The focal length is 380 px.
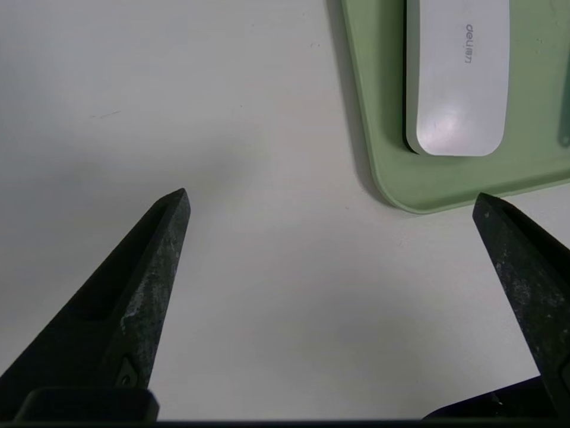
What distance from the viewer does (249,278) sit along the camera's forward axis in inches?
9.49

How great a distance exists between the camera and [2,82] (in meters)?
0.217

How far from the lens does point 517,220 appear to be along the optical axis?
0.102m

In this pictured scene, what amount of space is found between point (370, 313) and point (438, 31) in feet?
0.587

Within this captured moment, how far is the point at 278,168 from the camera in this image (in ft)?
0.791

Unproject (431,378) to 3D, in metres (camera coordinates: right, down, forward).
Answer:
(0.103, 0.116, 0.262)

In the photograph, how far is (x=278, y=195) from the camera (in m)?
0.242

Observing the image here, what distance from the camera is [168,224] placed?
4.12 inches

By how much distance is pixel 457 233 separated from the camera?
260mm

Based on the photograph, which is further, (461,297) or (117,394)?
(461,297)

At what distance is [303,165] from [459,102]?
0.101 m

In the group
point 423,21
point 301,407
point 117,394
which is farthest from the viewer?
point 301,407

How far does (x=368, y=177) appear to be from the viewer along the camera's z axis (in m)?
0.250

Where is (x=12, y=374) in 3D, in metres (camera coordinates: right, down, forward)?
(-0.046, 0.027, 0.066)

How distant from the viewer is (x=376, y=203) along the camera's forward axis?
0.251m

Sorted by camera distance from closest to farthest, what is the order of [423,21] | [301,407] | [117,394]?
[117,394], [423,21], [301,407]

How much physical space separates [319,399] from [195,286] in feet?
0.365

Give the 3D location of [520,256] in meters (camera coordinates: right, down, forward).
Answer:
(0.060, 0.011, 0.094)

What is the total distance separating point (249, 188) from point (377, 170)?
0.266 feet

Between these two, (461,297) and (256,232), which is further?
(461,297)

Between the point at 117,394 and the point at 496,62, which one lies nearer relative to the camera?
the point at 117,394

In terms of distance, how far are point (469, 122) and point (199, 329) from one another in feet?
0.682

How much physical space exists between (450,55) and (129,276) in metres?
0.214
